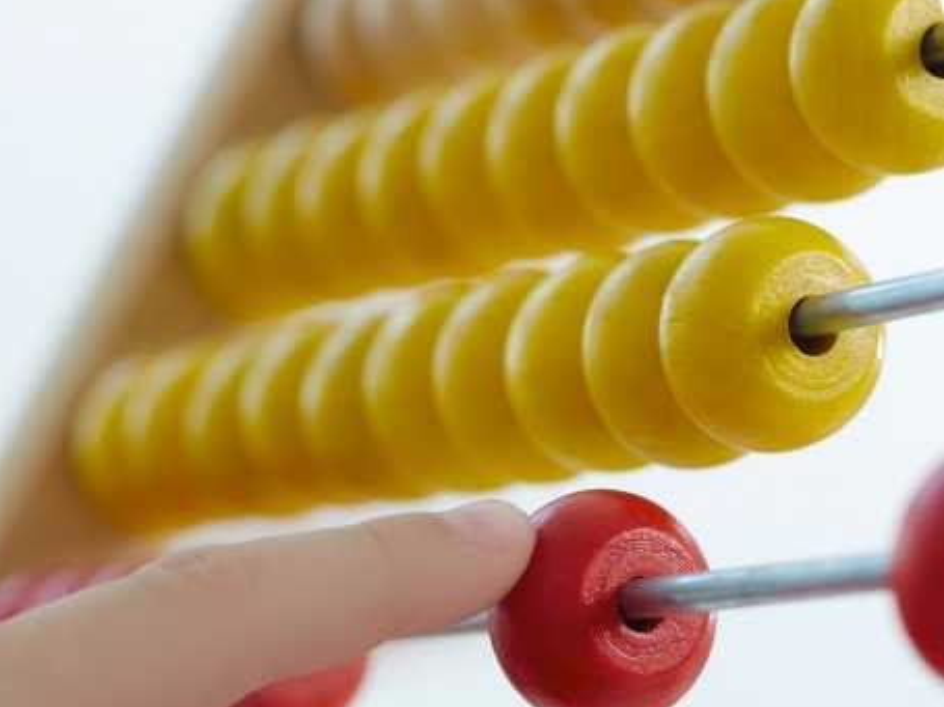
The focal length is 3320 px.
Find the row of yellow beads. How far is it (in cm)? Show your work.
Pixel: (486, 380)
Edge pixels: (75, 455), (872, 330)
Apparent size = sqrt((872 - 75)^2 + (455 - 330)^2) = 807 px
Actual size: about 10.1 cm
Depth = focal length * actual size / apparent size = 3320 * 10.1 / 807 = 41.6 cm
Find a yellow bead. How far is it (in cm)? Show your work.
Pixel: (758, 338)
Edge pixels: (743, 222), (787, 450)
Apparent size = sqrt((787 - 743)^2 + (450 - 222)^2) = 232 px
Actual size: about 2.5 cm
Depth = focal length * actual size / apparent size = 3320 * 2.5 / 232 = 35.8 cm
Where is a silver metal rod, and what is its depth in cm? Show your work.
Pixel: (752, 585)
Edge pixels: (621, 602), (889, 569)
Apparent size = sqrt((889 - 621)^2 + (602 - 569)^2) = 270 px
Actual size: about 2.7 cm
Depth = focal length * actual size / apparent size = 3320 * 2.7 / 270 = 33.2 cm
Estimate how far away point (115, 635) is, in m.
0.328
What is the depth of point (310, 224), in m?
0.477
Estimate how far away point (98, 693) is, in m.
0.325
